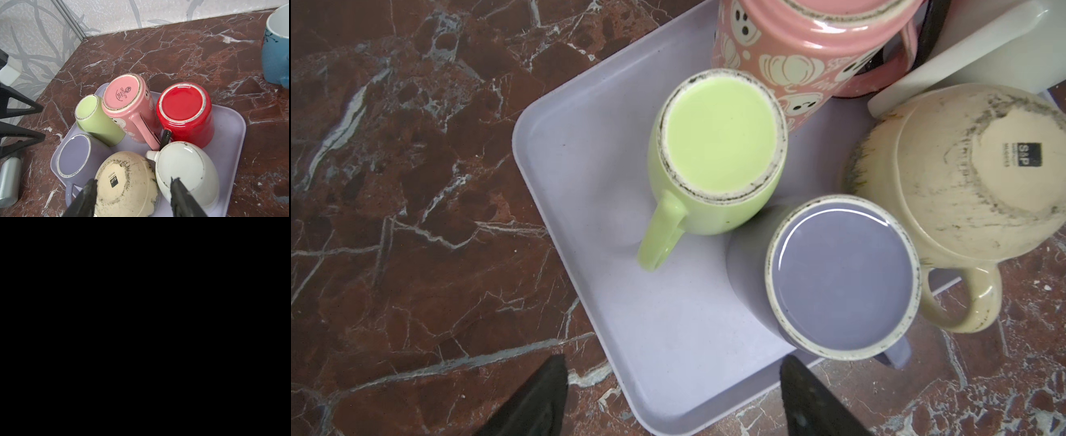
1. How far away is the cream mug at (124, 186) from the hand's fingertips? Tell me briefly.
The distance separating the cream mug at (124, 186) from the fingertips is 10.6 centimetres.
